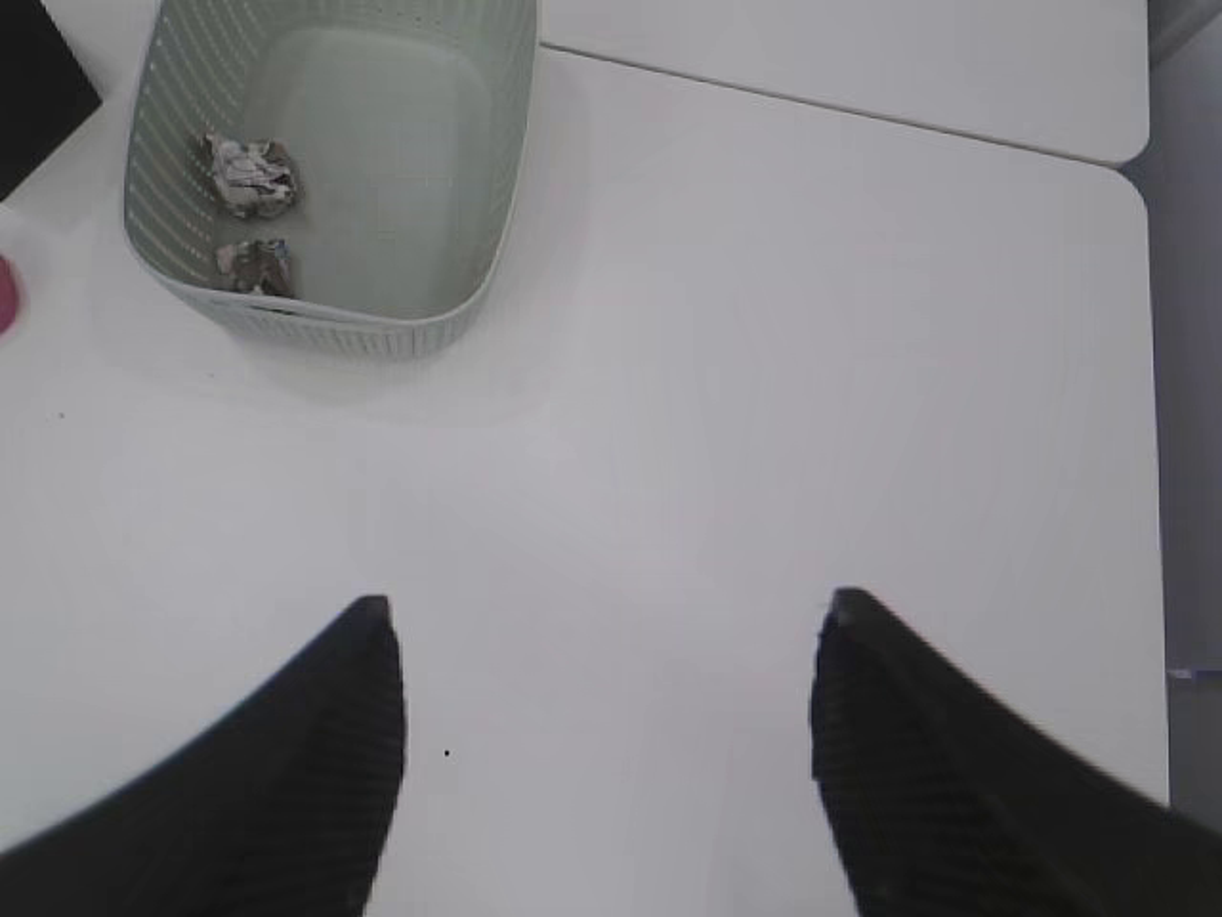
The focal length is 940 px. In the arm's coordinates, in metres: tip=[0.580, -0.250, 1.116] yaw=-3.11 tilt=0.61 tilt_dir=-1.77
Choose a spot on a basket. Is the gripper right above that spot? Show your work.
Basket: at (396, 100)
Spot straight below the gripper: (484, 591)
Offset right in the picture ≈ -0.047 m
Offset up in the picture ≈ 0.257 m
Picture right, in the arm's axes = (cos(yaw), sin(yaw)) = (cos(-3.11), sin(-3.11)) = (-1.000, -0.032)
Picture up, in the arm's axes = (-sin(yaw), cos(yaw)) = (0.032, -1.000)
Move = offset right · picture right + offset up · picture up = -0.047 · (-1.000, -0.032) + 0.257 · (0.032, -1.000) = (0.055, -0.255) m
Goal = tip + move = (0.580, -0.250) + (0.055, -0.255) = (0.635, -0.505) m
Length of the move = √(0.055² + (-0.255)²) = 0.261 m
Lined up (within 0.02 m)? 0.261 ≥ 0.02, so no
